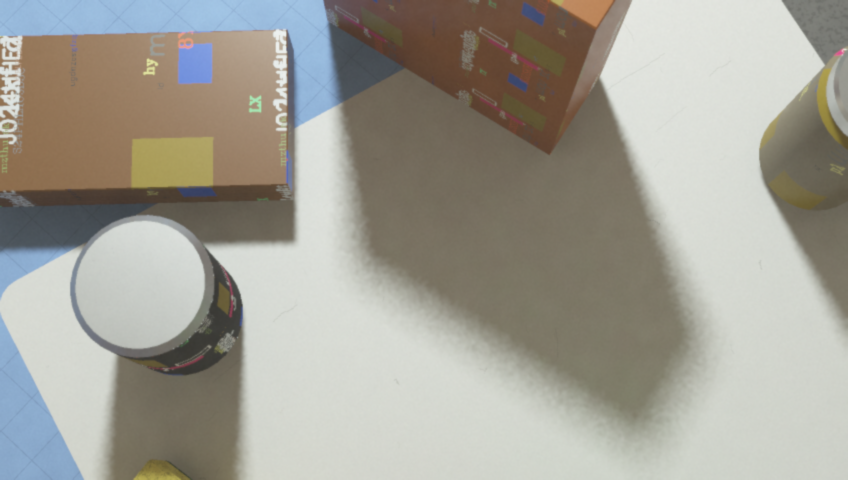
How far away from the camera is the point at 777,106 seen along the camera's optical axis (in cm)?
75.2

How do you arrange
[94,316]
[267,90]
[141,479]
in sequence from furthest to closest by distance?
[267,90]
[141,479]
[94,316]

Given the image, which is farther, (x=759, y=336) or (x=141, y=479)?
(x=759, y=336)

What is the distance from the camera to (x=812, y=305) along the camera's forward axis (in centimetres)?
72.7

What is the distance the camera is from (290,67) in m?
0.734

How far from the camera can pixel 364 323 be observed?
0.725m

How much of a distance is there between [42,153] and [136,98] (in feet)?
0.206

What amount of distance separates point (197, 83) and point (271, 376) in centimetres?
17.9

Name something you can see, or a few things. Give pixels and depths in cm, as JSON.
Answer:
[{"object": "can", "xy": [156, 296], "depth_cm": 61.7}]

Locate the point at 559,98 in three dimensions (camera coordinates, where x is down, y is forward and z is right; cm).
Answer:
(-7.5, 64.6, 7.2)

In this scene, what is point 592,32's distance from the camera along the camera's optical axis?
0.546 meters

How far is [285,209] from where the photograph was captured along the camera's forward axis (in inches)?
29.09

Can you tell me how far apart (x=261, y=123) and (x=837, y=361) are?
0.369 meters

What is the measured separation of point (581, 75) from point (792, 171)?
0.528ft

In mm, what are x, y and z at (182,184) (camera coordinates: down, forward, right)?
(-32, 704, -140)

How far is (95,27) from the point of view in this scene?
2.503ft

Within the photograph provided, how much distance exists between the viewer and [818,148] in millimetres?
647

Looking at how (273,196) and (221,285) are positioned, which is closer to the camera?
(221,285)
